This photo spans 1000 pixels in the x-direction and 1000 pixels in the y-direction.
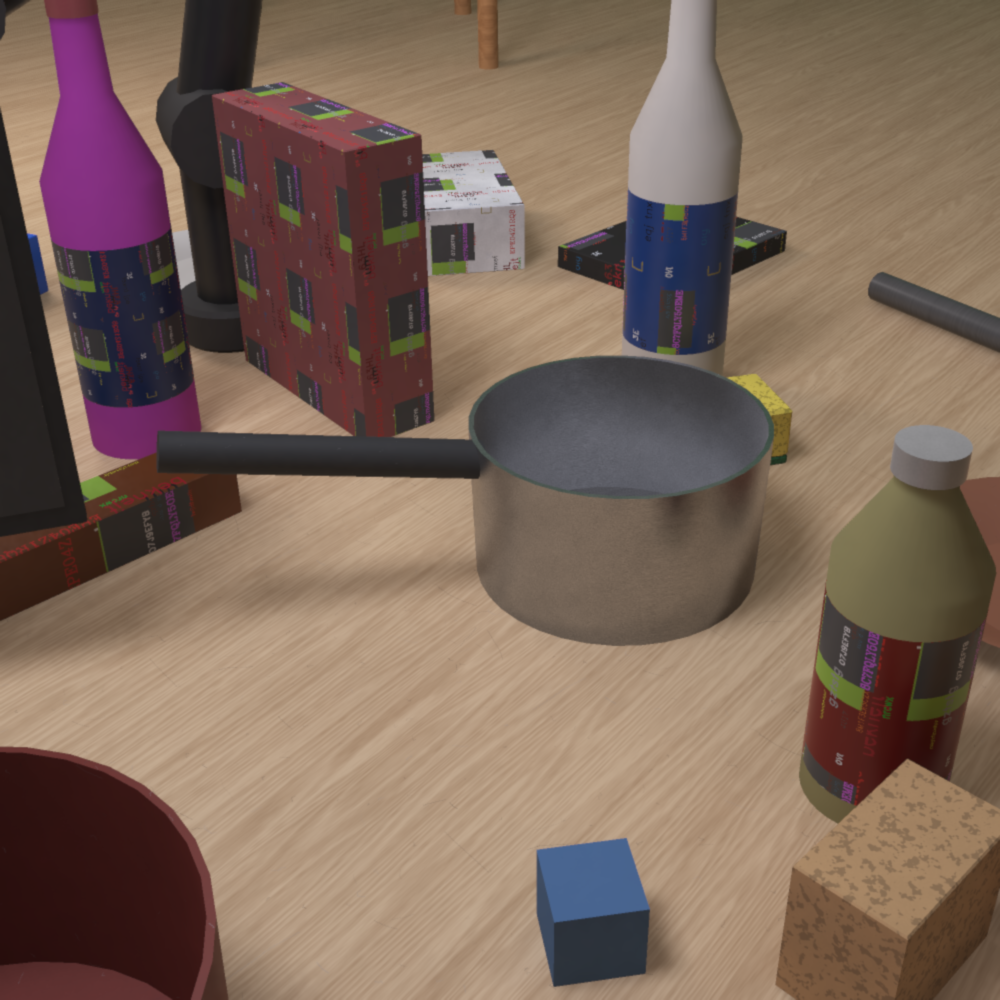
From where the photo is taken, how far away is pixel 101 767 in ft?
1.528

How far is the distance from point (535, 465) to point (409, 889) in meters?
0.324

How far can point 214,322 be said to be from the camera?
1018 mm

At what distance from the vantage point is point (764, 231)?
47.07 inches

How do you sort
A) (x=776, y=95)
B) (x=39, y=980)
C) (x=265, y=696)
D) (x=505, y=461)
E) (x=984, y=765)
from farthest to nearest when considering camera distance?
(x=776, y=95), (x=505, y=461), (x=265, y=696), (x=984, y=765), (x=39, y=980)

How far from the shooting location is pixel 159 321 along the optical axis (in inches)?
33.52

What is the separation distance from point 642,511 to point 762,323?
460 mm

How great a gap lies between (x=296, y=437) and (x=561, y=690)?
0.626ft

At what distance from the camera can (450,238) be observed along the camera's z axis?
3.782 feet

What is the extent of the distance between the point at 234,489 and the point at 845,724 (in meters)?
0.419

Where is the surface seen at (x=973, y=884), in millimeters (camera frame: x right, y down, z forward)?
(178, 145, 490)

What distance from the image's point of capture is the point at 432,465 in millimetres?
698

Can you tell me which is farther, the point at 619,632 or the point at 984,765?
the point at 619,632

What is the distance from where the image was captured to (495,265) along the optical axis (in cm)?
117.3

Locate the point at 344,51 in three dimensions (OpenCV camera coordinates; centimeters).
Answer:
(-23.1, -66.7, 193.5)

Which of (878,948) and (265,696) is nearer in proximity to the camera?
(878,948)

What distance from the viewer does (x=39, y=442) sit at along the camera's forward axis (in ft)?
2.047
